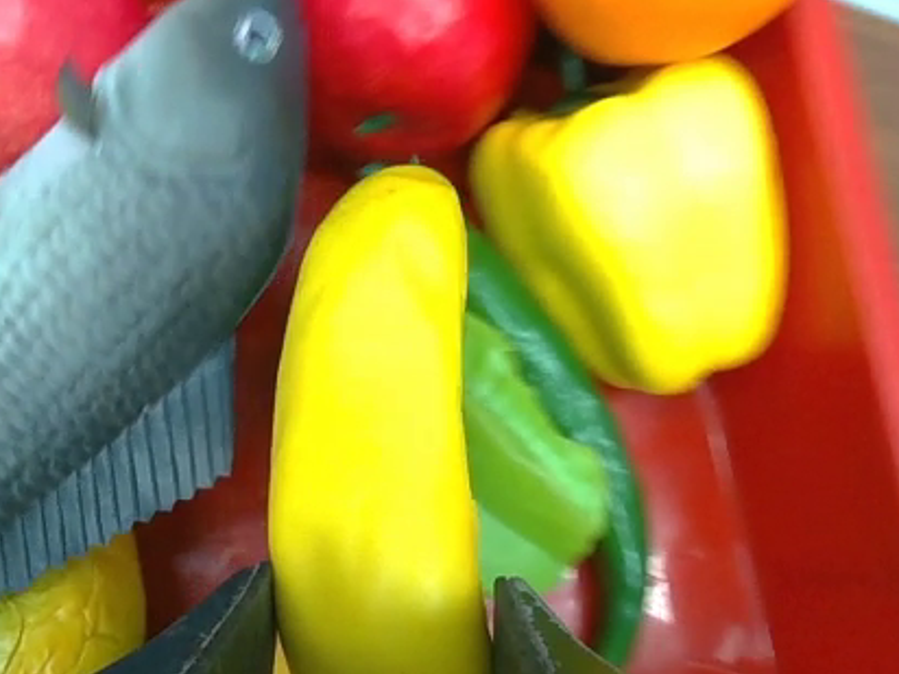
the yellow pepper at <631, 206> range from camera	8.5 inches
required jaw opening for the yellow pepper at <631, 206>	2.9 inches
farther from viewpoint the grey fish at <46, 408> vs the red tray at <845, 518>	the red tray
